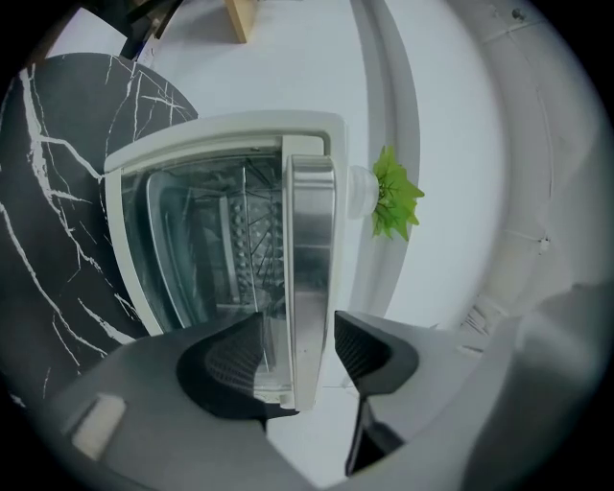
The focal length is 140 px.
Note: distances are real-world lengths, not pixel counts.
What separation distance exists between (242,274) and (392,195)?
1.196ft

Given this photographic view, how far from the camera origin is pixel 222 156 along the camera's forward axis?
0.102 metres

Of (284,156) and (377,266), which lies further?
(377,266)

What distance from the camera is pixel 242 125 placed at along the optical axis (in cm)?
8.0

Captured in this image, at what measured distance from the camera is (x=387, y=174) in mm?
137

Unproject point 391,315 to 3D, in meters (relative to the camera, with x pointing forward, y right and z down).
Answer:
(0.717, 0.522, 0.428)

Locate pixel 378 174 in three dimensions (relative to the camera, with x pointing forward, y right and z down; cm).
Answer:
(15.4, 9.1, -8.2)

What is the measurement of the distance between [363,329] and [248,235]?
1.047 ft

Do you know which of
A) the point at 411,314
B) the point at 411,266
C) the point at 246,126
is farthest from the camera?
the point at 411,314

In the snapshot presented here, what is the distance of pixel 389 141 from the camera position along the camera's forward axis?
0.562m

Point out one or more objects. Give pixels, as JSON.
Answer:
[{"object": "door handle", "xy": [310, 268]}]

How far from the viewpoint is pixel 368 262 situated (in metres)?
0.753

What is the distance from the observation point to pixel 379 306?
0.765 m

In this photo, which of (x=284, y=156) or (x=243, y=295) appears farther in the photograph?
(x=243, y=295)

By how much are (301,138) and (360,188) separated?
71mm

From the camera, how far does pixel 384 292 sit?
2.403ft

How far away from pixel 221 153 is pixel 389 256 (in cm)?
81.3

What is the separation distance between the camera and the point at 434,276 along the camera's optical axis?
67.3 centimetres
